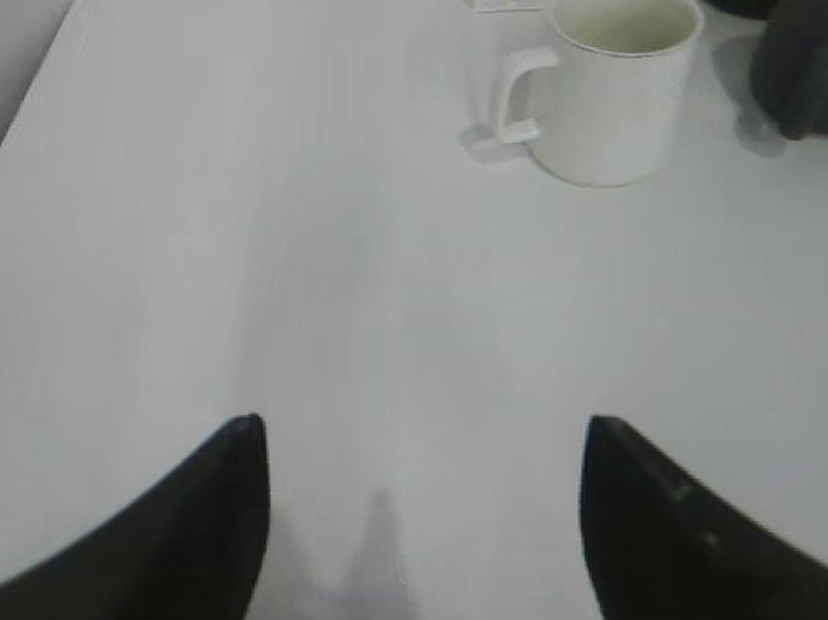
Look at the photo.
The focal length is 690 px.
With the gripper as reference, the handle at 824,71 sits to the right.
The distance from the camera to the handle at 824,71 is three hundred eighty-nine millimetres.
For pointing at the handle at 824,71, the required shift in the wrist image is up.
